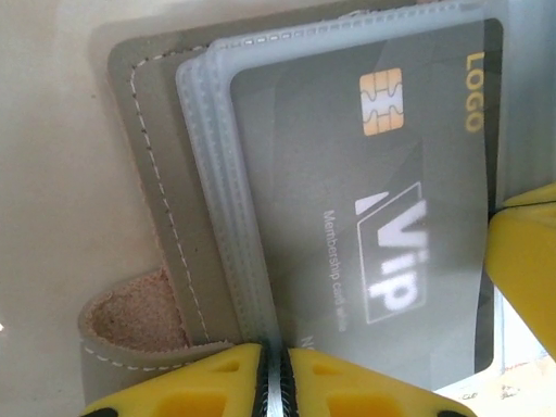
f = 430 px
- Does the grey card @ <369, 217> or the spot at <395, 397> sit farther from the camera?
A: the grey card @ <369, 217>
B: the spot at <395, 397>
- A
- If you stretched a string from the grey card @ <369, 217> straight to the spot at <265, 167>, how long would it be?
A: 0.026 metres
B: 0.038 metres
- A
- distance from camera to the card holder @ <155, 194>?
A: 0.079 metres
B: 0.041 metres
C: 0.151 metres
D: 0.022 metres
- A
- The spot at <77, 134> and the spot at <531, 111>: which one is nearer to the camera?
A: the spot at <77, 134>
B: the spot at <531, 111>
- A
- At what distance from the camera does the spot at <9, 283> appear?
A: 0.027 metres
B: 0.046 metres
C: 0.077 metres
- C
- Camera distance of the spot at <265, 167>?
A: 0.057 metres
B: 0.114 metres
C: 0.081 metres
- C
